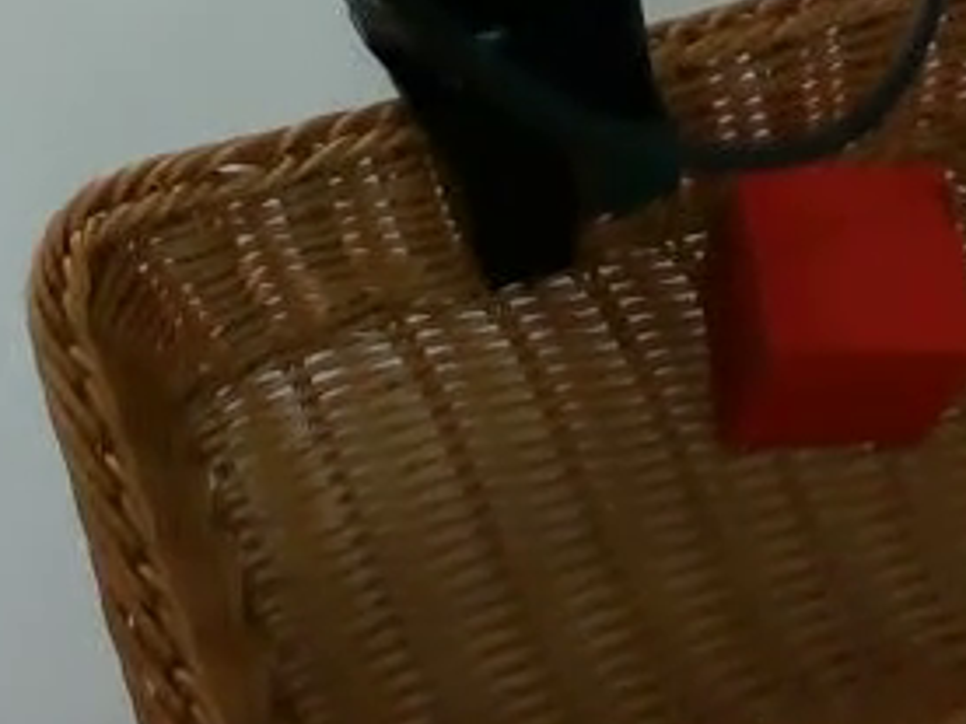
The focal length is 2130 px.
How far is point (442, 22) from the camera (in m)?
0.42
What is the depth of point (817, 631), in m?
0.49
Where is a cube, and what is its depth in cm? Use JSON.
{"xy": [834, 306], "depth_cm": 47.3}
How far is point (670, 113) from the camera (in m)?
0.51
